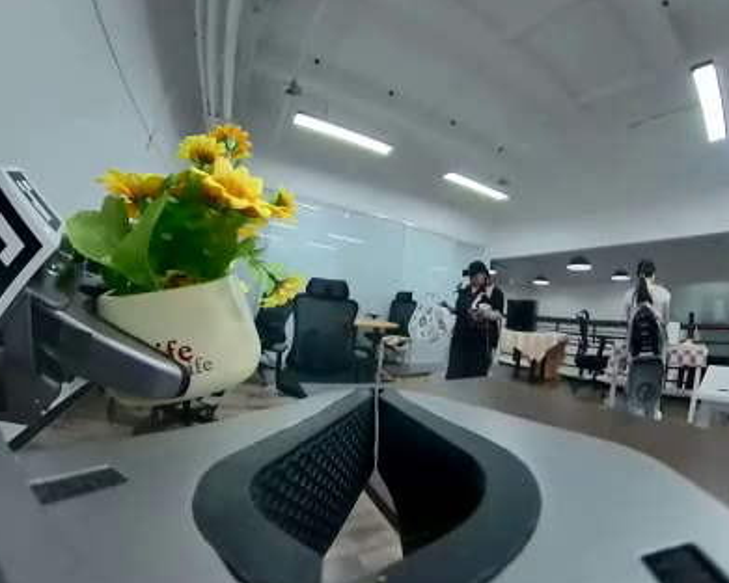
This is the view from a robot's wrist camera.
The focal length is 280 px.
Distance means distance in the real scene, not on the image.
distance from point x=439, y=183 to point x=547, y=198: 2.16m.
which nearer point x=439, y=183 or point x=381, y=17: Point x=381, y=17.
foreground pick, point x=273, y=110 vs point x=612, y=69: Point x=612, y=69.
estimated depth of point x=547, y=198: 4.53m.
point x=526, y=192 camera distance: 4.91m.
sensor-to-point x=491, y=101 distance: 3.07m.
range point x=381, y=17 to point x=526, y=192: 4.33m.
